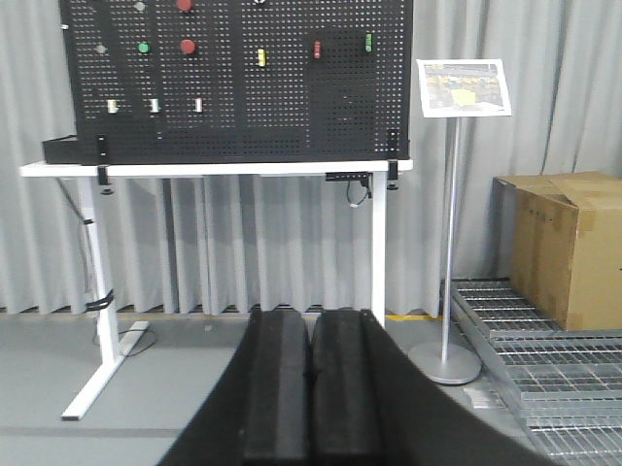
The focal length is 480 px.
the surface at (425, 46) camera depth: 2.063 meters.
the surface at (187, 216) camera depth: 2.205 meters.
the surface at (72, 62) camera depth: 1.388 meters.
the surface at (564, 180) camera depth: 1.982 meters.
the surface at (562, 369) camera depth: 1.619 meters.
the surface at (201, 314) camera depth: 2.318 meters.
